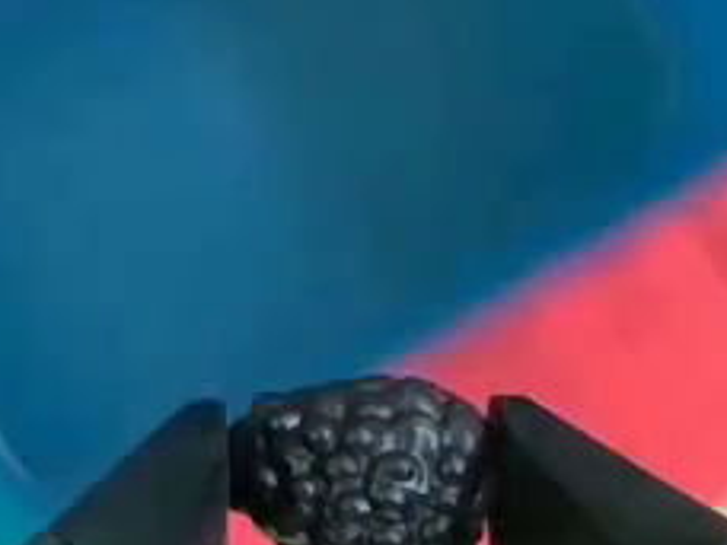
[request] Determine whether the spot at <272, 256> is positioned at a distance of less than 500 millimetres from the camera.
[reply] Yes
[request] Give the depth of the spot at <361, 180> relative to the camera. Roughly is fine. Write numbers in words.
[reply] Two hundred fifteen millimetres
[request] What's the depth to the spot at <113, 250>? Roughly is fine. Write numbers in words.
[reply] Two hundred twenty-five millimetres
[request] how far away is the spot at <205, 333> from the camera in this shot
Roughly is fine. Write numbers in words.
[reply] Two hundred twenty-two millimetres
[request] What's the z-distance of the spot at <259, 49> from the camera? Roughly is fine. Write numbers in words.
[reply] Two hundred eighteen millimetres
